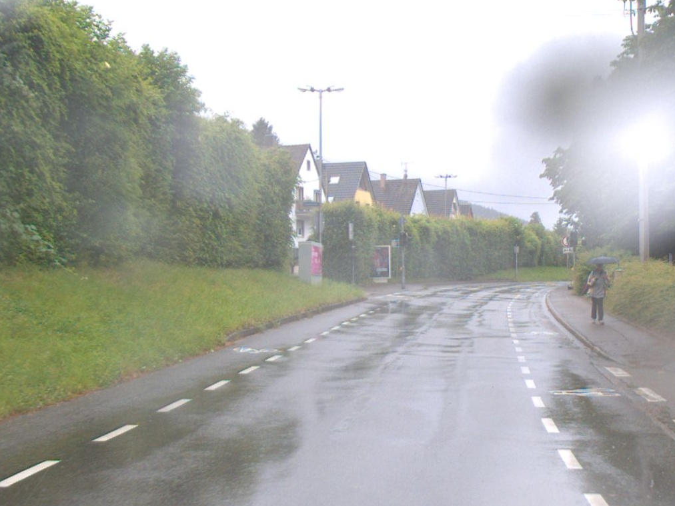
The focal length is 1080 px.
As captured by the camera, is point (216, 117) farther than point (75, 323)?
Yes

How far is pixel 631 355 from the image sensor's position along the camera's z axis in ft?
62.1

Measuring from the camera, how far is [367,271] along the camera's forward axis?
61.7m

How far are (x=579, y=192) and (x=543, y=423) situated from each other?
5709cm

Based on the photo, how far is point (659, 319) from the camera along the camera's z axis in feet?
77.0

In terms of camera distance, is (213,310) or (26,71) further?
(213,310)

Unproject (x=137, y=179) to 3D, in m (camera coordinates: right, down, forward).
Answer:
(-4.34, -1.52, 24.17)

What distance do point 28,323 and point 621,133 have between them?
36799mm

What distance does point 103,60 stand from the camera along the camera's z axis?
22585mm

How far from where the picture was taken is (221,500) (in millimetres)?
7557

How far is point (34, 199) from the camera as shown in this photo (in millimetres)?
20203

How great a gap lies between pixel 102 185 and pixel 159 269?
461 cm

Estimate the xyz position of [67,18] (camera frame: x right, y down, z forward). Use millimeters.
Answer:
(-5409, -4513, 22559)

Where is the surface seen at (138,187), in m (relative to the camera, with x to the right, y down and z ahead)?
(-4.27, -1.36, 23.88)

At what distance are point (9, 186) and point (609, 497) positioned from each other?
553 inches

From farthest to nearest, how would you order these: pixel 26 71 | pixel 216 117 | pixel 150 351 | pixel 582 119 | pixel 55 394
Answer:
1. pixel 582 119
2. pixel 216 117
3. pixel 26 71
4. pixel 150 351
5. pixel 55 394

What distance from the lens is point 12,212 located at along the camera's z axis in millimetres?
18261

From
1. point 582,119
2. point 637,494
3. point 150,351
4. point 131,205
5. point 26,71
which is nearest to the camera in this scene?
point 637,494

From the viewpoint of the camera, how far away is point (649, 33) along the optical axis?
817 inches

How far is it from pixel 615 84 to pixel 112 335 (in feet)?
131

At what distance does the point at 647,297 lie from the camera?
1010 inches

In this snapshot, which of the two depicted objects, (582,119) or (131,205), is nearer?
(131,205)

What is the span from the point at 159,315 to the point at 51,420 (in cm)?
995
